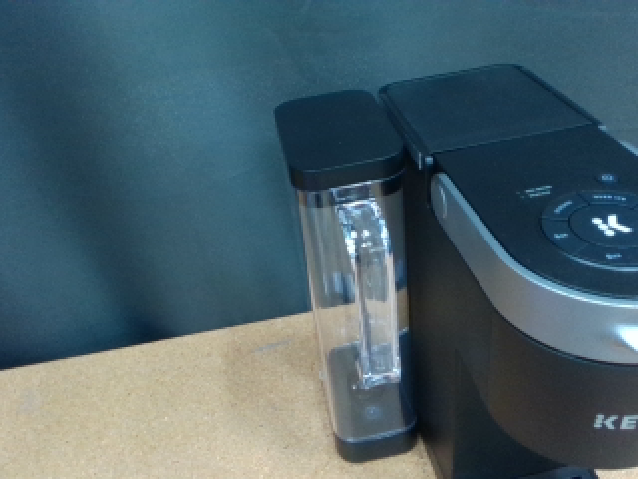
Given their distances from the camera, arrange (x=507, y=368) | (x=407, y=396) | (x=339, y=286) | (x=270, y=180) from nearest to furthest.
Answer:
(x=507, y=368)
(x=339, y=286)
(x=407, y=396)
(x=270, y=180)

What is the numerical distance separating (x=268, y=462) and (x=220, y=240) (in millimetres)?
232

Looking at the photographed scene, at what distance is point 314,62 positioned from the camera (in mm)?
567

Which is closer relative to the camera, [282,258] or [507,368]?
[507,368]

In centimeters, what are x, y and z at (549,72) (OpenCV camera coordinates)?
(21.5, -16.2, 60.0)

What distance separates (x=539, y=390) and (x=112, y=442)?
0.453 metres

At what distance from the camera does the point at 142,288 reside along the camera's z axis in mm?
683

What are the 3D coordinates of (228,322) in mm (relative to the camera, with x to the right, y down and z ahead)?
(-119, 99, 722)

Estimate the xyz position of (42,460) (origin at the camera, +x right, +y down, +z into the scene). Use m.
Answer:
(-0.277, 0.214, 0.595)

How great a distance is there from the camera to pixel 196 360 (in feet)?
2.242

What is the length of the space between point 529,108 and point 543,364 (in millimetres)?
198

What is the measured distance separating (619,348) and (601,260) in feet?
0.130

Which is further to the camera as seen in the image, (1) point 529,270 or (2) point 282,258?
(2) point 282,258

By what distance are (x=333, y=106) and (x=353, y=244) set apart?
0.414 ft

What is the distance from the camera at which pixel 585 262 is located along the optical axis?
0.279m

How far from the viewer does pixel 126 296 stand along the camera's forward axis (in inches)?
27.07

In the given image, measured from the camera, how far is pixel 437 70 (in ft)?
1.932

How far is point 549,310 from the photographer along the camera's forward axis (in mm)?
274

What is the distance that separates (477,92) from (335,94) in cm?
10.6

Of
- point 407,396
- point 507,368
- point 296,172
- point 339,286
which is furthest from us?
point 407,396

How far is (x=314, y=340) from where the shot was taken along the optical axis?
691 millimetres

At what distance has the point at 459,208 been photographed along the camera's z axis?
13.17 inches

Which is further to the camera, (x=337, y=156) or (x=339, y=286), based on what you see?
(x=339, y=286)
